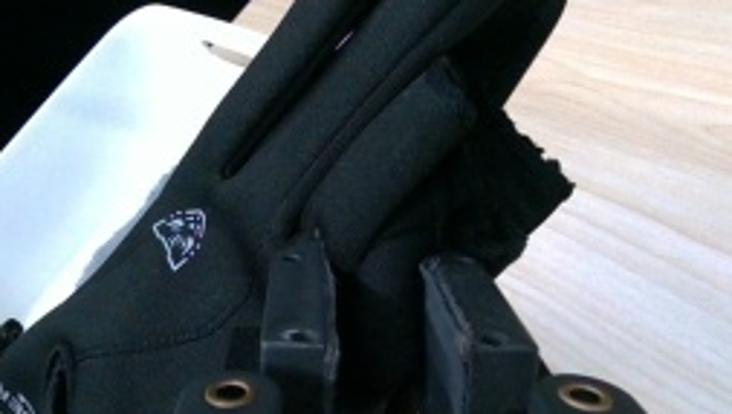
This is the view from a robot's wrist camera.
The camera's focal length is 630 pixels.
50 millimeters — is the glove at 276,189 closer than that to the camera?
nope
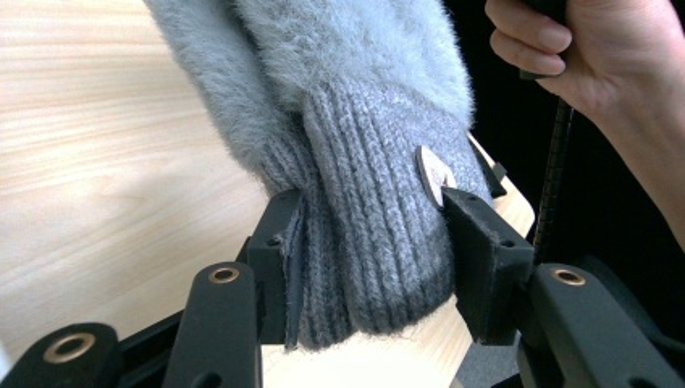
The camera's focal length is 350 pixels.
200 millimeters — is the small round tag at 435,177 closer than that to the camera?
yep
